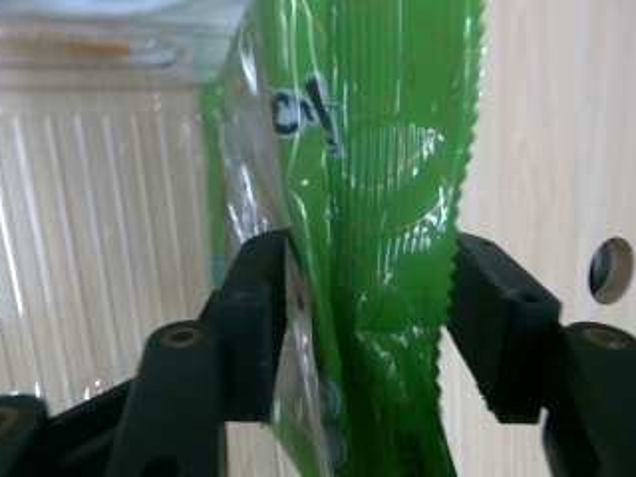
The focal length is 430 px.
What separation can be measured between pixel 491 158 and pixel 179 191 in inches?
6.87

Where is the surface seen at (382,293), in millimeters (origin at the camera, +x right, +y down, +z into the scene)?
(10, 9, 69)

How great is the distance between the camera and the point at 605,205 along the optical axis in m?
0.290

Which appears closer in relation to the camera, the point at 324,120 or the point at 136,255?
the point at 324,120

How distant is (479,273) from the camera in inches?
3.05

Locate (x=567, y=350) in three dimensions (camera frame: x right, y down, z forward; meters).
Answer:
(0.038, 0.017, 0.064)

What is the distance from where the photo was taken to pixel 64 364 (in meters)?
0.185

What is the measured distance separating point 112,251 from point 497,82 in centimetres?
22.0

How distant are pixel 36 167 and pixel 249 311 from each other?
149mm

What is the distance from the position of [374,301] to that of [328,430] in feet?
0.090

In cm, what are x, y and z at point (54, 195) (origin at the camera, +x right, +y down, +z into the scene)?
(-10.6, -1.7, 17.5)

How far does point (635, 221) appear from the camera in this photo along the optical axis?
30.4 centimetres

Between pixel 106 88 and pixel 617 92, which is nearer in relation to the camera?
pixel 106 88

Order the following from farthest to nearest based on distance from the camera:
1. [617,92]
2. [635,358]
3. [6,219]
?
[617,92] > [6,219] > [635,358]

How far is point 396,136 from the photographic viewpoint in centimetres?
6.5

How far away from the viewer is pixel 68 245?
0.589 ft

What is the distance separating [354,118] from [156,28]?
150 mm

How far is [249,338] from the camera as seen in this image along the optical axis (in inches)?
2.72

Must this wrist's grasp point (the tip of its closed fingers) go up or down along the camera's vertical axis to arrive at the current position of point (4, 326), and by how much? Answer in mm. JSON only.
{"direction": "down", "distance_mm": 29}

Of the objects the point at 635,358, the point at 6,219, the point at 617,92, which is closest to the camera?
the point at 635,358

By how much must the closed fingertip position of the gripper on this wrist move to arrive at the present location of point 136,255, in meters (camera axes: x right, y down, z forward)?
(-0.090, 0.001, 0.077)

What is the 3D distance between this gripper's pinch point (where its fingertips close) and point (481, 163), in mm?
167

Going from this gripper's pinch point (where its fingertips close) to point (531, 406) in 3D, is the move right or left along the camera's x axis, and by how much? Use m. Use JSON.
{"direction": "right", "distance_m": 0.025}

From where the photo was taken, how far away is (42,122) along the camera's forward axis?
6.69 inches

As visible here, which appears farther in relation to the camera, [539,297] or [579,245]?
[579,245]

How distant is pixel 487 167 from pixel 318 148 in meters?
0.209

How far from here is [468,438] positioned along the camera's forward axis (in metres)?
0.275
